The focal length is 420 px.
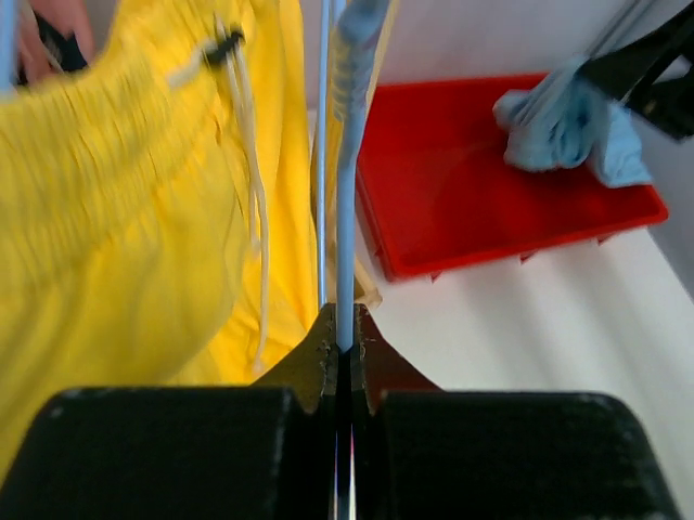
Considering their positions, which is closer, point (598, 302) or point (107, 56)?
point (107, 56)

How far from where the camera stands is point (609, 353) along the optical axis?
0.583m

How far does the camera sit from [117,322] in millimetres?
144

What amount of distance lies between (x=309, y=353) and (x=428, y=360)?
1.532ft

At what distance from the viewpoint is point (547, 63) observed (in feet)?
2.476

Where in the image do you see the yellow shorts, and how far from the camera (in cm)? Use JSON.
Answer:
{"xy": [108, 217], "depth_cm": 13.7}

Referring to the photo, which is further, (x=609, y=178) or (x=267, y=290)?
(x=609, y=178)

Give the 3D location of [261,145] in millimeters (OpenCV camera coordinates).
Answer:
(-68, -86, 320)

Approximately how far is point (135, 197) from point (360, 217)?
0.451 meters

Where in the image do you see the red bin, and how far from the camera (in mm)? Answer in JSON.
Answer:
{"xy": [455, 217], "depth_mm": 626}

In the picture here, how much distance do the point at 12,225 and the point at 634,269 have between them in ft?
2.487

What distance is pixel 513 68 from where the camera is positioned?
738 millimetres

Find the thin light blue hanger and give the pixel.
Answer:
(345, 217)

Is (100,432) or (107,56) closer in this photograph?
(100,432)

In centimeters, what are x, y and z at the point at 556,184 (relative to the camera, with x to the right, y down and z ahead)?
(33.4, -12.0, 68.3)

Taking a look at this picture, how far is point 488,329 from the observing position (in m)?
0.569

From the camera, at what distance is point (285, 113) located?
1.144 feet

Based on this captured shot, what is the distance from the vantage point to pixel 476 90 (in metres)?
0.660

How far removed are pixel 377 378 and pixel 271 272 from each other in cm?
34.2

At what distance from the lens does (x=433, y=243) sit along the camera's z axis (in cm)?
60.1
